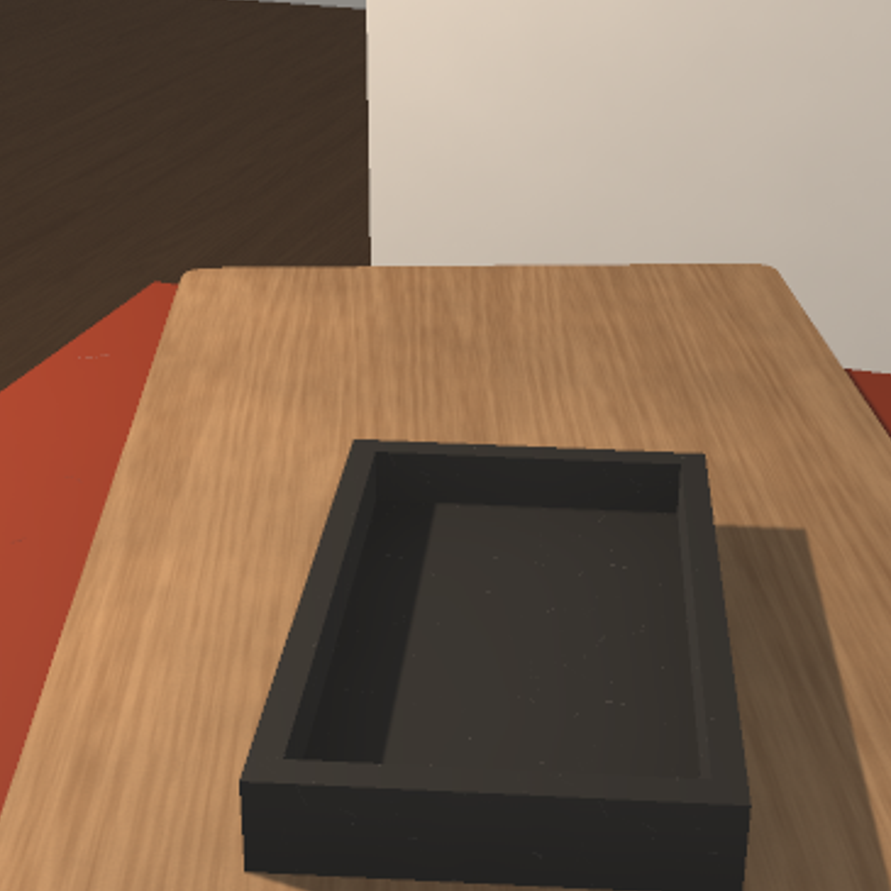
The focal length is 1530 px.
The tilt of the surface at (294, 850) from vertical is 0°.
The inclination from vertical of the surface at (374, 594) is 90°.
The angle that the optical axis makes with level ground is 27°.
